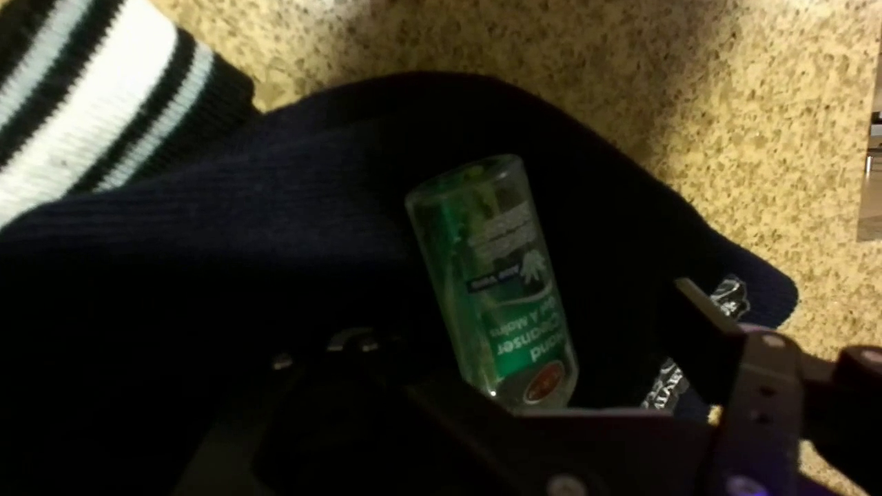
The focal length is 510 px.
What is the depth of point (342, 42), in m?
0.17
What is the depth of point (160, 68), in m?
0.12
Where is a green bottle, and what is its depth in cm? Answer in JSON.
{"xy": [470, 205], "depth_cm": 14.2}
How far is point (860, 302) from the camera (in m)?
0.27
